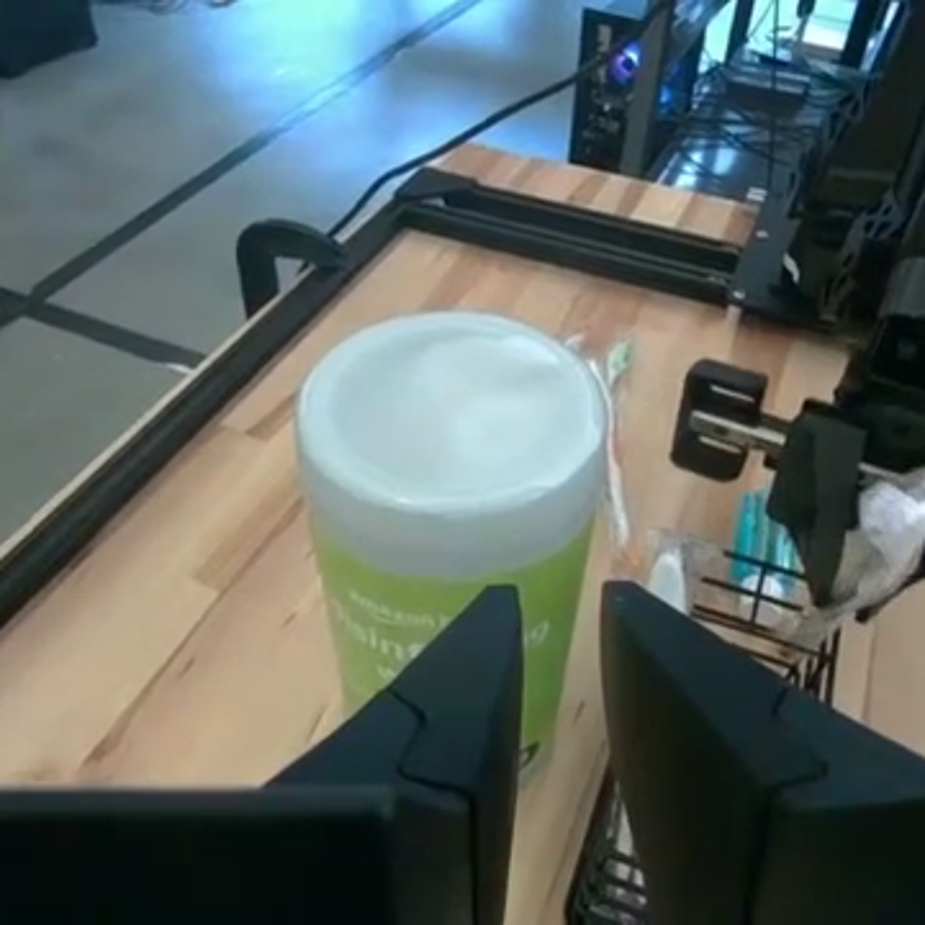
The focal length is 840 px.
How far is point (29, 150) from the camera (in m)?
2.806
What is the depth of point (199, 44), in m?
3.514
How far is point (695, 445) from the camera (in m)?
0.397
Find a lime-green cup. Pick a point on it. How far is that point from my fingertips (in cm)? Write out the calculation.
Where the fingertips would meet: at (568, 616), depth ≈ 11.0 cm
Lime-green cup: at (448, 407), depth ≈ 27.7 cm
Ahead = object depth - fingertip depth = 27.7 - 11.0 = 16.7 cm
Right of the fingertips ≈ -2.4 cm
Down from the fingertips ≈ -4.0 cm
Distance = √(ahead² + right² + down²) = √(16.7² + (-2.4)² + (-4.0)²) = 17.3 cm
